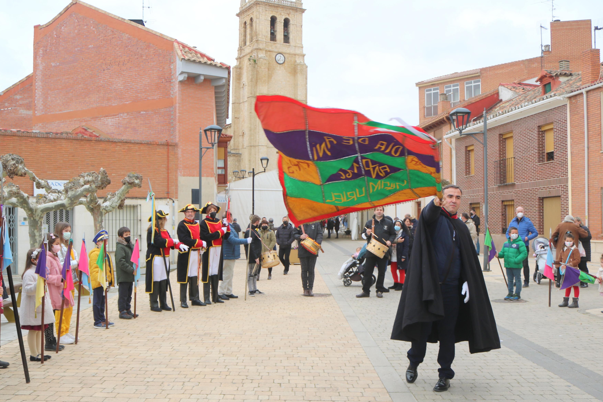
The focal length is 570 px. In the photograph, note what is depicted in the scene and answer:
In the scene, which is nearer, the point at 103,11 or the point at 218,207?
the point at 218,207

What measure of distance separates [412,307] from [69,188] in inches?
470

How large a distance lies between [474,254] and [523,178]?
21.2 meters

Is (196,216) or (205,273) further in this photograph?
(196,216)

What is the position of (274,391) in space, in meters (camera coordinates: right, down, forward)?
(-0.25, 1.74, 5.16)

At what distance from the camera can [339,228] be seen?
171ft

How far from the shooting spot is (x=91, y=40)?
82.3ft

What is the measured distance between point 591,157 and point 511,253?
11.8 meters

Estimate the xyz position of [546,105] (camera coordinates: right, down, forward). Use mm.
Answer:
(9843, -3825, 23119)

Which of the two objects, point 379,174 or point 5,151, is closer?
point 379,174

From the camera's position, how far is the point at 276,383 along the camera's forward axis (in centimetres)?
543

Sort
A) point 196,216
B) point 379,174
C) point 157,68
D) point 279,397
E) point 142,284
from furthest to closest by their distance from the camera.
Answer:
point 157,68
point 196,216
point 142,284
point 379,174
point 279,397

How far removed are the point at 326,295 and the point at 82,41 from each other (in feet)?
62.6

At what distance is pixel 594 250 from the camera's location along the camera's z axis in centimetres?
2012

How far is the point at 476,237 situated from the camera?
19.6m

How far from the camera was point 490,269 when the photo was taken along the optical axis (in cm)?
1783

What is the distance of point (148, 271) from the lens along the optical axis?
9928 millimetres

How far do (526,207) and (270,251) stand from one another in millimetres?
15403

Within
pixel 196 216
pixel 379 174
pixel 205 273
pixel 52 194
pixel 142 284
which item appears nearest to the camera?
pixel 379 174

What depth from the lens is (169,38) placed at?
23542 mm

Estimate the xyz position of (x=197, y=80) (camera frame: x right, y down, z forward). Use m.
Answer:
(-4.19, -4.87, 22.88)

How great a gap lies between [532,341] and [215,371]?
4.13m

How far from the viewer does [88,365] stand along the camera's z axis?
240 inches
